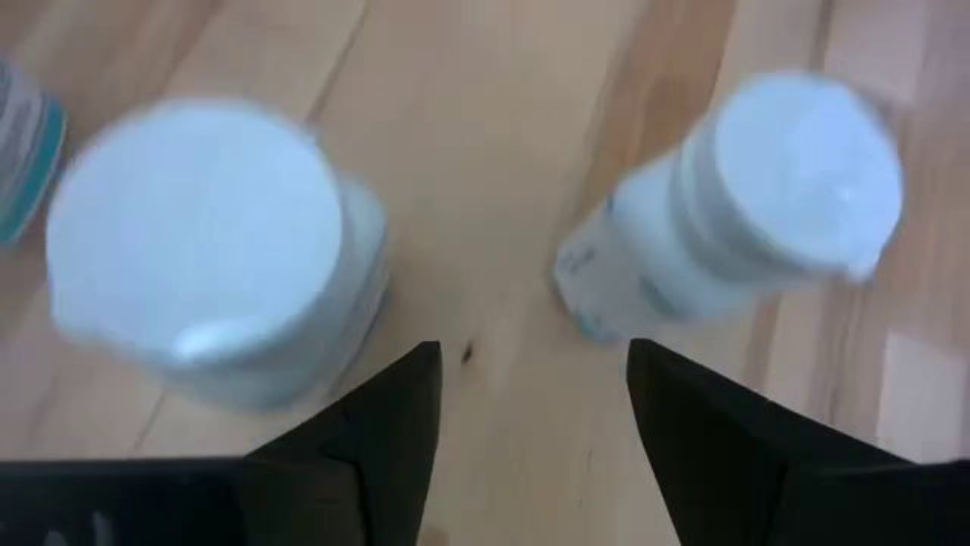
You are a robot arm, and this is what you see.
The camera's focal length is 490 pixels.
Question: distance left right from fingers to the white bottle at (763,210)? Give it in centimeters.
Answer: right: 3.5 cm

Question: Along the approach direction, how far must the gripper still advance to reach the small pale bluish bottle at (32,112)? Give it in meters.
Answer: 0.044 m

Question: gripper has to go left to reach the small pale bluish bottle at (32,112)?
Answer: yes

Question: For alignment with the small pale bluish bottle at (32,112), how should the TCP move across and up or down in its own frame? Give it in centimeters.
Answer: left: 13.5 cm; up: 5.2 cm

